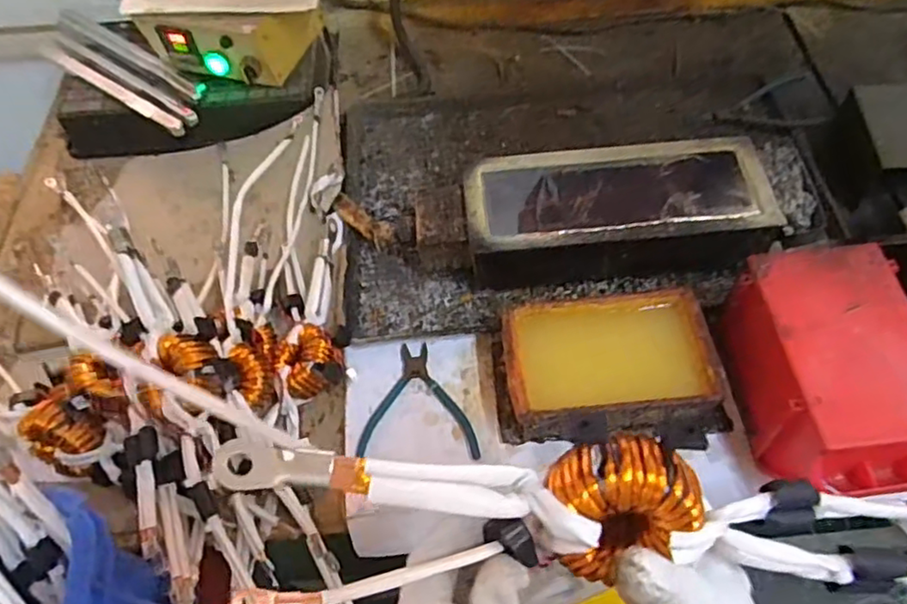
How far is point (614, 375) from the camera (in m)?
0.604
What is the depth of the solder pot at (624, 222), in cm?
73.6
